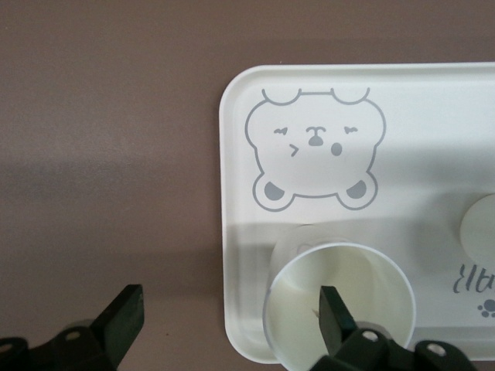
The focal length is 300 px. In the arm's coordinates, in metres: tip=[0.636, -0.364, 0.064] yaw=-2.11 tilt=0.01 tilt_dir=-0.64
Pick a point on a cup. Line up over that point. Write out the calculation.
Cup: at (363, 286)
Going straight down, the gripper lands at: (236, 263)
Gap right in the picture ≈ 0.087 m
Gap up in the picture ≈ -0.010 m
Picture right, in the arm's axes = (cos(yaw), sin(yaw)) = (cos(-2.11), sin(-2.11)) = (-0.513, -0.858)
Picture up, in the arm's axes = (-sin(yaw), cos(yaw)) = (0.858, -0.513)
Move = gap right × picture right + gap up × picture up = 0.087 × (-0.513, -0.858) + (-0.010) × (0.858, -0.513) = (-0.053, -0.070) m
Goal = tip + move = (0.636, -0.364) + (-0.053, -0.070) = (0.583, -0.434) m
Distance to move = √((-0.053)² + (-0.070)²) = 0.088 m
Already lined up (within 0.02 m)? 0.088 ≥ 0.02, so no
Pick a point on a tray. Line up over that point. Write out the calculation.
Tray: at (433, 154)
Going straight down, the gripper lands at: (236, 263)
Gap right in the picture ≈ 0.149 m
Gap up in the picture ≈ 0.081 m
Picture right, in the arm's axes = (cos(yaw), sin(yaw)) = (cos(-2.11), sin(-2.11)) = (-0.513, -0.858)
Picture up, in the arm's axes = (-sin(yaw), cos(yaw)) = (0.858, -0.513)
Move = gap right × picture right + gap up × picture up = 0.149 × (-0.513, -0.858) + 0.081 × (0.858, -0.513) = (-0.007, -0.169) m
Goal = tip + move = (0.636, -0.364) + (-0.007, -0.169) = (0.629, -0.533) m
Distance to move = √((-0.007)² + (-0.169)²) = 0.169 m
Already lined up (within 0.02 m)? 0.169 ≥ 0.02, so no
